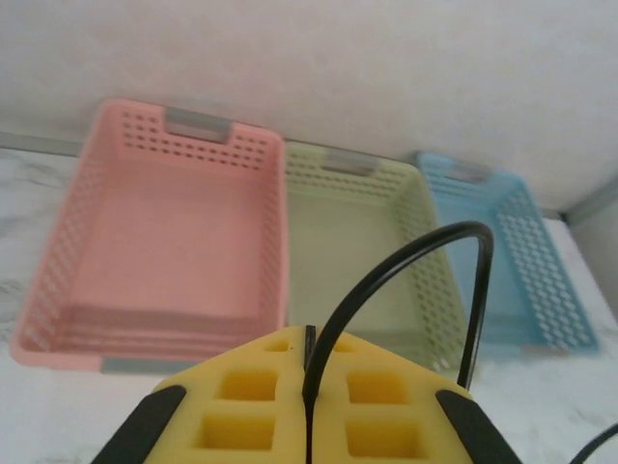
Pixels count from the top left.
Which has the larger distance to the camera, the pink basket @ [174, 252] or the blue basket @ [541, 281]? Answer in JSON. -> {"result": "blue basket"}
depth from camera for the green basket @ [349, 232]
[inches] Answer in JSON. -> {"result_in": 21}
What depth would a depth sensor at the camera report for the point at [515, 32] (inches)? Answer in JSON. -> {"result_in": 16}
How much distance lies between the point at [124, 156] and the pink basket @ [174, 252], point to point (inches)? Answer in JSON. -> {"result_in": 6}
In this image, which is closer: the point at [385, 307] or the point at [394, 60]? Answer in JSON. -> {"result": "point at [394, 60]"}
